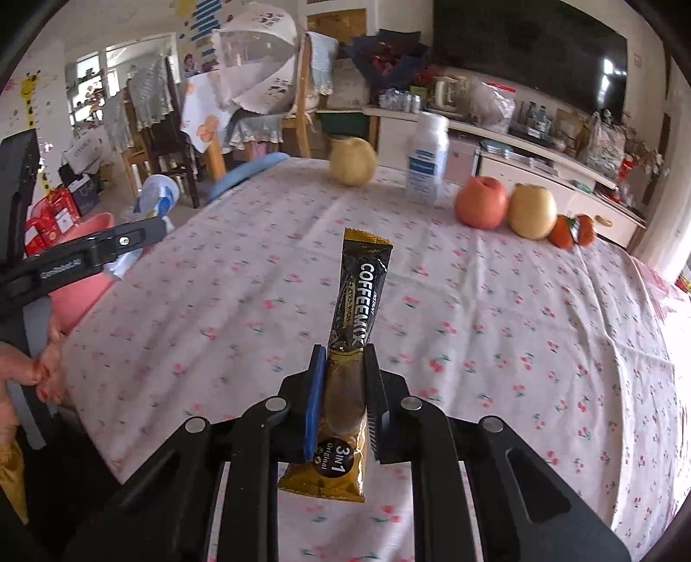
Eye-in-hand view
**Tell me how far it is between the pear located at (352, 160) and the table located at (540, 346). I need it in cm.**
about 35cm

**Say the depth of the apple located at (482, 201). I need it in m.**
about 0.29m

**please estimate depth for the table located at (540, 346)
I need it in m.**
about 0.19m

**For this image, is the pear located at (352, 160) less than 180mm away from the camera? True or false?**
false

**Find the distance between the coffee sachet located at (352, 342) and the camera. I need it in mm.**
about 118mm

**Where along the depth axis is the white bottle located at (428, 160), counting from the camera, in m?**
about 0.32m

